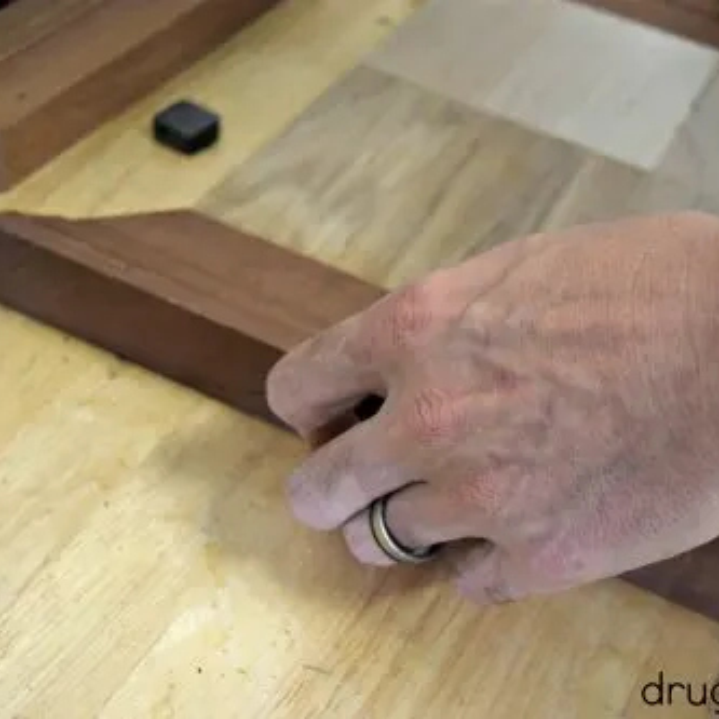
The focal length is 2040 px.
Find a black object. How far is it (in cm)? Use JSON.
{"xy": [186, 128], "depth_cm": 73.8}
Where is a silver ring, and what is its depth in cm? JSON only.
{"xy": [389, 540], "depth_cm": 60.0}
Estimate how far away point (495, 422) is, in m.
0.55
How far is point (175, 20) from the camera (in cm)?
76.7
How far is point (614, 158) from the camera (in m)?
0.77
